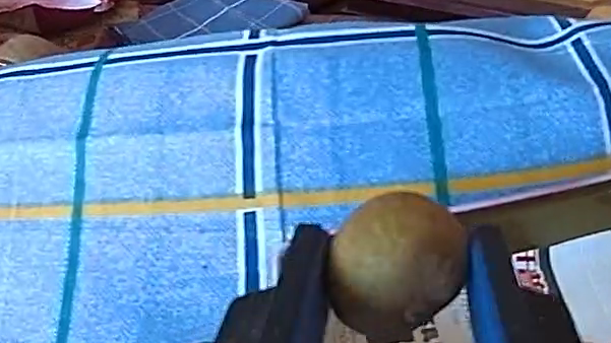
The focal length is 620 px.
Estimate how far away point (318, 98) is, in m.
0.270
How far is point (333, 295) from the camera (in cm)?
11.0
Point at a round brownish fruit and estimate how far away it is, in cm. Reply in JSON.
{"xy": [395, 276], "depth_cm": 10.7}
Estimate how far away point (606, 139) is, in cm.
26.0
